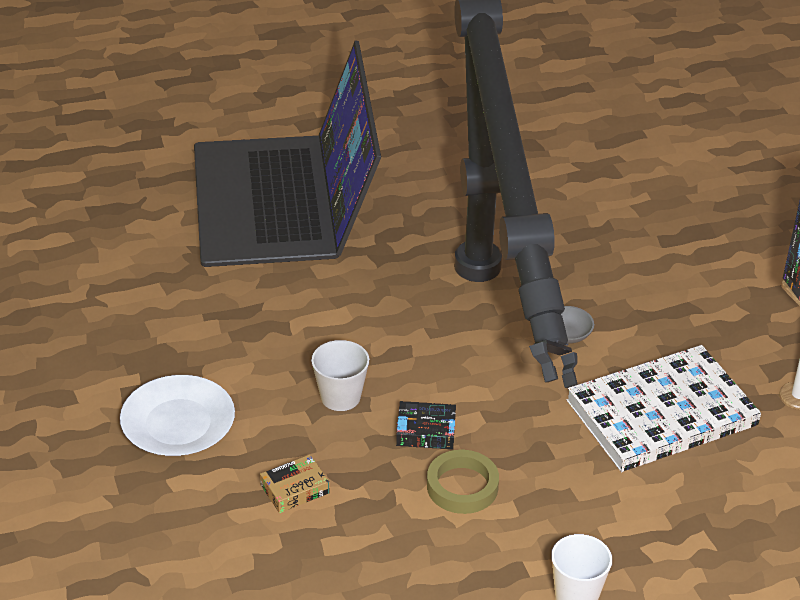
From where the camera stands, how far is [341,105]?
3.019 meters

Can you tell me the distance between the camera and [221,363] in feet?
8.827

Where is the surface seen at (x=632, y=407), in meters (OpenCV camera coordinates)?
(0.354, 0.164, 2.597)

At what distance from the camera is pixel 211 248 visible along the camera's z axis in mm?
2885

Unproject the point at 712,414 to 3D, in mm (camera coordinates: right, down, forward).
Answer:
(474, 174, 2589)

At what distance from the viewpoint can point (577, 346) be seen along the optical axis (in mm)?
2737

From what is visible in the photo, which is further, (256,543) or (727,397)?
(727,397)

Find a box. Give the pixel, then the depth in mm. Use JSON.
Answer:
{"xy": [426, 425], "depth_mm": 2559}

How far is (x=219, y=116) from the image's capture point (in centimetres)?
319.6

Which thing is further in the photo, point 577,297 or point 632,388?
point 577,297

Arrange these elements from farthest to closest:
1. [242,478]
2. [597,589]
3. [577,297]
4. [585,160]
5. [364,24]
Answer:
[364,24] > [585,160] > [577,297] > [242,478] > [597,589]

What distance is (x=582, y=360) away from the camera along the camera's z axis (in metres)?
2.712

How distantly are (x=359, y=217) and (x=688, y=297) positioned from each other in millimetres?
585

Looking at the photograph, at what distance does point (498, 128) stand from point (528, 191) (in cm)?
13.0

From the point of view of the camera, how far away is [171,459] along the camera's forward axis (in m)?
2.533

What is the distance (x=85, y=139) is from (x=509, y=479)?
3.652 feet

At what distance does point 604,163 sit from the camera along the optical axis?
3109 millimetres

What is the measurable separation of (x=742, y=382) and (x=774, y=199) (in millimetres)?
489
